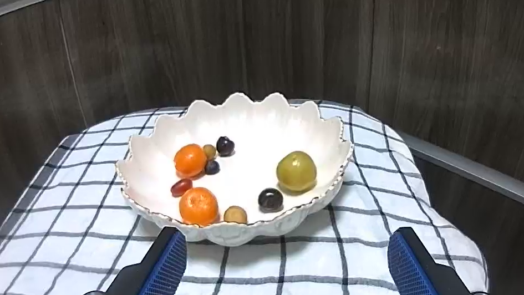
Is the green fruit near <296, 172> wider than what fits between fingers that open to 10 cm? Yes or no?
=> No
How do I get the glossy white ceramic bowl near <327, 144> to the location of the green fruit near <296, 172>? Answer in camera directions: left/right, up/down, forward/back. Use cm. No need to be exact.
=> Left: 4 cm; down: 3 cm; back: 5 cm
